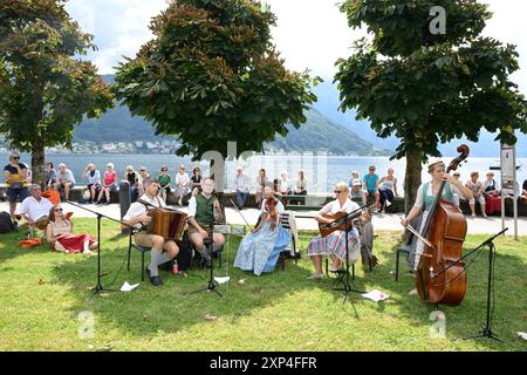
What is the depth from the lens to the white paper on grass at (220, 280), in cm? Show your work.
Edge pixels: (214, 279), (230, 279)
Real span across the line of sight ≈ 26.2 cm
Apparent span = 230 − 214 = 16 px
Focal length ≈ 450 px
Depth = focal length × real span / apparent span = 450 × 26.2 / 16 = 736.9 cm
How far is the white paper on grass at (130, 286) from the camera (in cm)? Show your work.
Edge pixels: (120, 290), (139, 283)
Real span across the line of sight ≈ 31.8 cm
Apparent span = √((139 − 120)² + (290 − 283)²) = 20 px
Depth = focal length × real span / apparent span = 450 × 31.8 / 20 = 715.5 cm
